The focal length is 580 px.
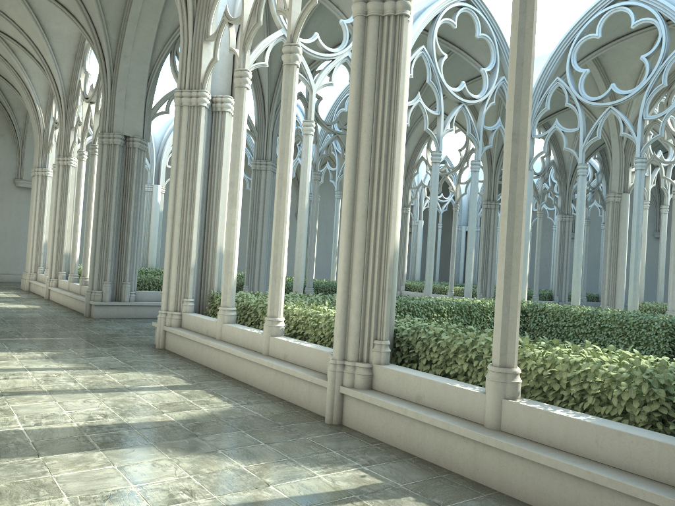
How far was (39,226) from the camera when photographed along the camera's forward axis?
19.3m

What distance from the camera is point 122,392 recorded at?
20.0ft

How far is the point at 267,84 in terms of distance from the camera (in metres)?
14.9

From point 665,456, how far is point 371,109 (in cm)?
363

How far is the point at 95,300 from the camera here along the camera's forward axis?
501 inches

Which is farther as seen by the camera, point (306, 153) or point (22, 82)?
point (22, 82)

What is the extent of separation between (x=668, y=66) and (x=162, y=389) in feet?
37.0

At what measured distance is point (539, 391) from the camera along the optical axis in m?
4.46

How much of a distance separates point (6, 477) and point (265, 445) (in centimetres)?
180

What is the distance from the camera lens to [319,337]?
6905 millimetres

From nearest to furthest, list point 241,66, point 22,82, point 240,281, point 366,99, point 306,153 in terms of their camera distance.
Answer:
point 366,99, point 241,66, point 306,153, point 240,281, point 22,82

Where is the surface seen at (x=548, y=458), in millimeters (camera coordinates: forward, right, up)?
(3631, 1312, -1275)

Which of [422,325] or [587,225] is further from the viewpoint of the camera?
[587,225]

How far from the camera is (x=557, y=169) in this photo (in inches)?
916

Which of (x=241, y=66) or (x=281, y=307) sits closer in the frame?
(x=281, y=307)

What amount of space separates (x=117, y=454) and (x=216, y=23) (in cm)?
759

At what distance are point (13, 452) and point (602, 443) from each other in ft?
13.0

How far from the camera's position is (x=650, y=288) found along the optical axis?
2853 cm

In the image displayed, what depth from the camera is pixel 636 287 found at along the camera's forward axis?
11.9 metres

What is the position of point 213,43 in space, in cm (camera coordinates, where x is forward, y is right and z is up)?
(940, -199, 337)

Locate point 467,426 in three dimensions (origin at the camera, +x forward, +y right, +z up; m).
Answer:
(4.23, 0.94, -1.26)

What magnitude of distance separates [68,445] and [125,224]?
9391mm

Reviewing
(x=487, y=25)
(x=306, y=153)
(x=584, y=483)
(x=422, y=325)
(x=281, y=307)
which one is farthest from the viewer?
(x=487, y=25)
